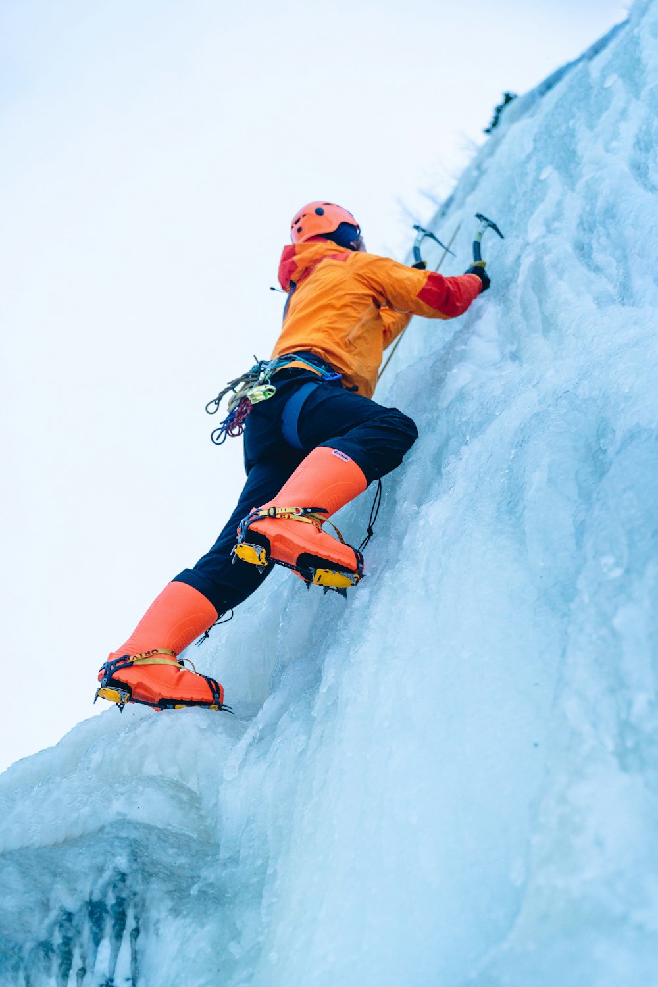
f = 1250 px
Distance of the orange climbing boot seen at column 306, row 522 from the lens?
A: 2.8 m
B: 1.6 m
Answer:
A
Quick one: depth of the spot at column 620, row 545?
A: 1.3 m
B: 2.3 m
C: 0.8 m
D: 3.9 m
Answer:
B
which of the ice climber seen at column 298, row 447 and the orange helmet seen at column 320, row 221 does the camera see from farther away
A: the ice climber
B: the orange helmet
Answer:
B
Does the gap between the lens and the spot at column 636, row 179 exceed 6.3 m?
A: Yes
B: No
Answer:
B
Distance of the orange helmet seen at column 320, row 221 relative to the spot at column 636, row 179?
A: 0.5 m
B: 1.0 m
Answer:
B
How far into the scene is the spot at column 15, row 814, counting from the camera?
A: 1.6 m
B: 2.7 m
Answer:
B
Depth to the spot at column 387, row 428, please.
A: 3.0 m
B: 2.1 m
C: 6.7 m
D: 4.5 m
Answer:
A
